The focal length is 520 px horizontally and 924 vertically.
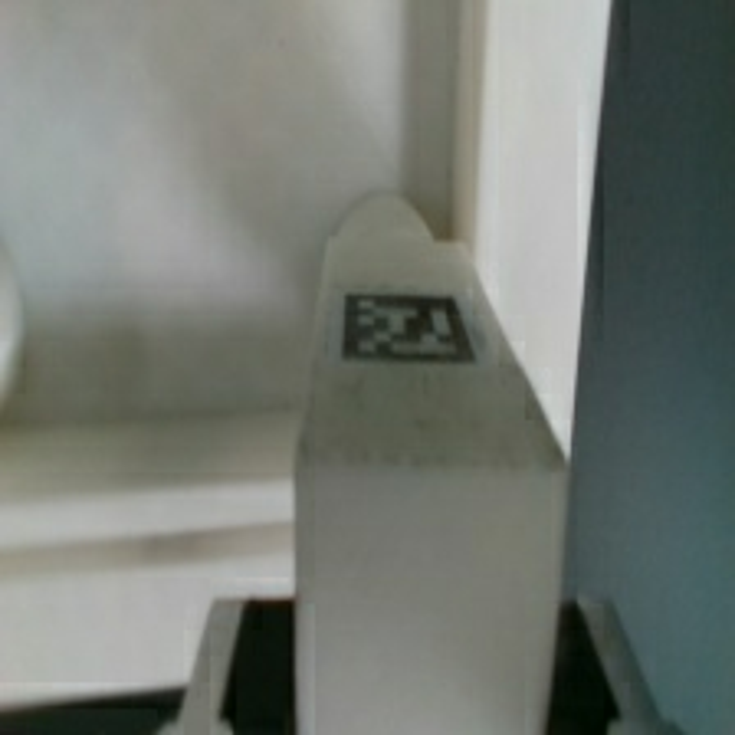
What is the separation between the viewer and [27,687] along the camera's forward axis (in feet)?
0.428

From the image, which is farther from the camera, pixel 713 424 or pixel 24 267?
pixel 713 424

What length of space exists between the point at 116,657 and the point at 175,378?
0.044m

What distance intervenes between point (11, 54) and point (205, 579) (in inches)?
3.50

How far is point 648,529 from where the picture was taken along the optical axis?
0.175m

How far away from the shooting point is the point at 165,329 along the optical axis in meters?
0.147

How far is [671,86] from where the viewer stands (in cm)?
14.7

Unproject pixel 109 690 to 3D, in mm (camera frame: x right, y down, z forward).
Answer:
(-68, 48, 134)

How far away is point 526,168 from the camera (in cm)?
11.9

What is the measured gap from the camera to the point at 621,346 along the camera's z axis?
0.161m

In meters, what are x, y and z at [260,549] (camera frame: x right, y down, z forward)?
(-0.028, 0.027, 0.131)

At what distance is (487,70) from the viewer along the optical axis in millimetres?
115

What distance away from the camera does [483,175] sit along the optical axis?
12.0 centimetres

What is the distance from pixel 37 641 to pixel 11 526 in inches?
0.68

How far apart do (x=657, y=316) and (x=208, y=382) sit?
0.446 ft

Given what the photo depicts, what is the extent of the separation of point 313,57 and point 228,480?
6.5 centimetres

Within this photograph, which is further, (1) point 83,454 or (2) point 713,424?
(2) point 713,424

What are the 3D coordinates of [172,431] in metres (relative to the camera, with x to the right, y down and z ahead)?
(-0.057, 0.011, 0.147)

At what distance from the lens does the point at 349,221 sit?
143 mm

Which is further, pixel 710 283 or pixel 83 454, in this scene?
pixel 710 283
